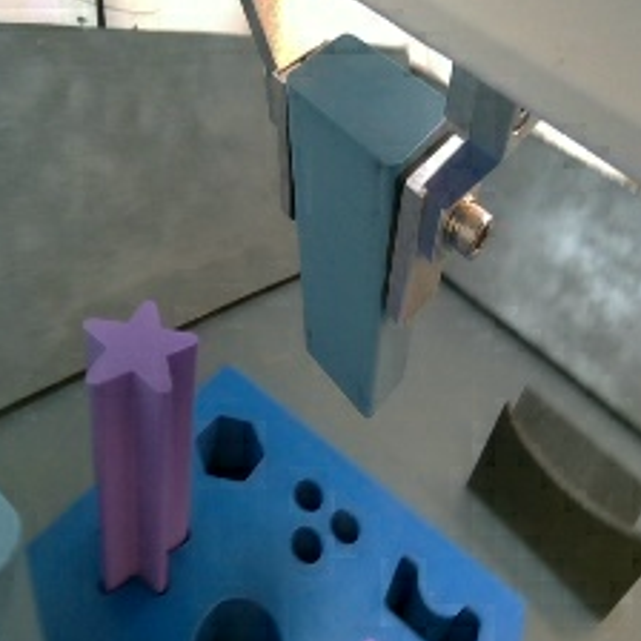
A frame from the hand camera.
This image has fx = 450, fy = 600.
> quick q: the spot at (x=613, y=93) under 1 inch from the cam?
no
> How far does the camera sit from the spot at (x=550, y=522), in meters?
0.337 meters
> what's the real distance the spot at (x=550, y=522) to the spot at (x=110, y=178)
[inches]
16.2 inches
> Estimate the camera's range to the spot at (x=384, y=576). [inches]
9.9 inches
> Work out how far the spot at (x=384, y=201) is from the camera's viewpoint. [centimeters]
12.3 centimeters
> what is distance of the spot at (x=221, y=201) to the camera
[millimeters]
457 millimeters
